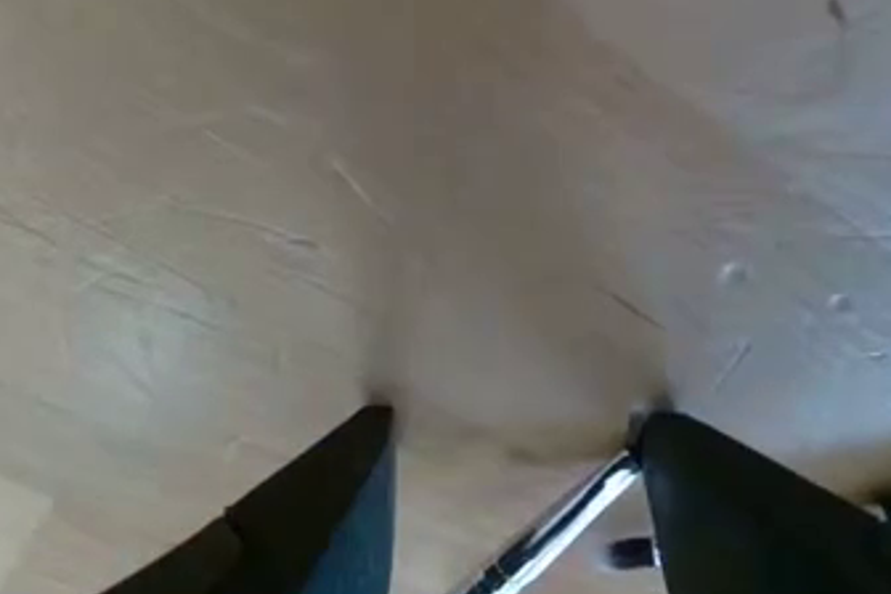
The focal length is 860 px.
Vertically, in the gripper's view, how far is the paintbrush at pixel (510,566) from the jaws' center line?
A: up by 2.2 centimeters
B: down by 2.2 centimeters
B
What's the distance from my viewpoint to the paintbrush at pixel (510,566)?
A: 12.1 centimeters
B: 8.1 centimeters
A
